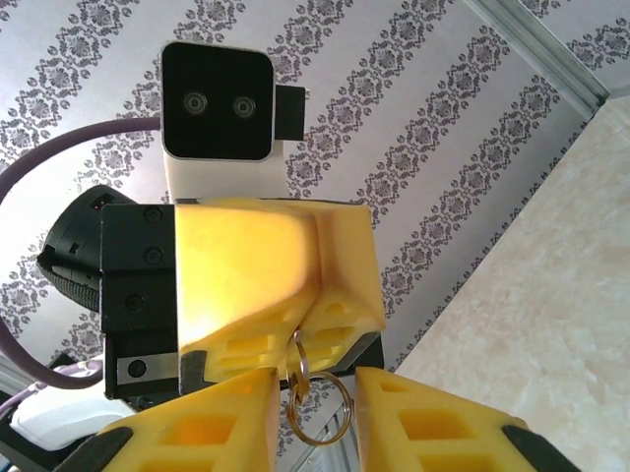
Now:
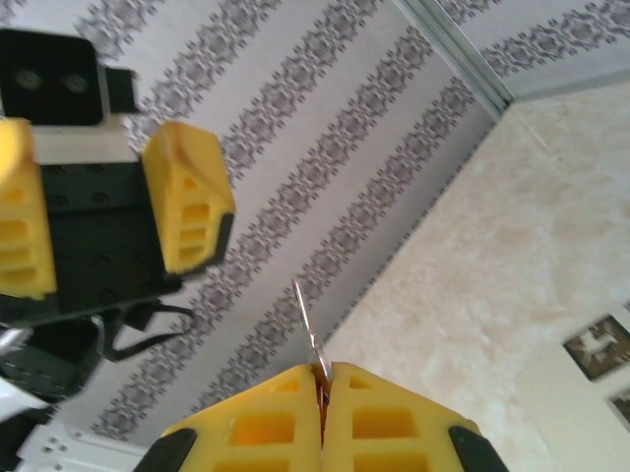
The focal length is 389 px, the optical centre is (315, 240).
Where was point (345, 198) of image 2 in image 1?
[416, 212]
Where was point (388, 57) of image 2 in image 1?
[460, 61]
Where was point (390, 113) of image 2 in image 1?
[463, 120]
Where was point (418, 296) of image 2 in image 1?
[503, 319]
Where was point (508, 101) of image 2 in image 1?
[602, 97]
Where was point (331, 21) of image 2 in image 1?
[397, 29]
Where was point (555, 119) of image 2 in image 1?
out of view
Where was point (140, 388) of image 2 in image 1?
hidden
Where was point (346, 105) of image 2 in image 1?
[415, 115]
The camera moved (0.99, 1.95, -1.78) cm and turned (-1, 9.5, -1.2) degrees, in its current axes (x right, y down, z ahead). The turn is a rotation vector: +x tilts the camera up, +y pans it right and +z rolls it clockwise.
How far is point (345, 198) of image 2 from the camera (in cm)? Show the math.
Match in image 1: (416, 212)
Lens distortion: small
With the camera's turn undone = (416, 212) rotated by (1, -9.5, 1.2) degrees = (350, 207)
Shift in y = 207 - 198 = 9 px, too small to triangulate
Depth by eye ≈ 76.3 cm
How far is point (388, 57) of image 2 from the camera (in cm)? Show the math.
Match in image 1: (460, 61)
Lens distortion: small
With the camera's turn undone = (460, 61) rotated by (1, -9.5, 1.2) degrees = (395, 64)
Shift in x = 395 - 388 = 7 px, too small to triangulate
Depth by eye ≈ 73.2 cm
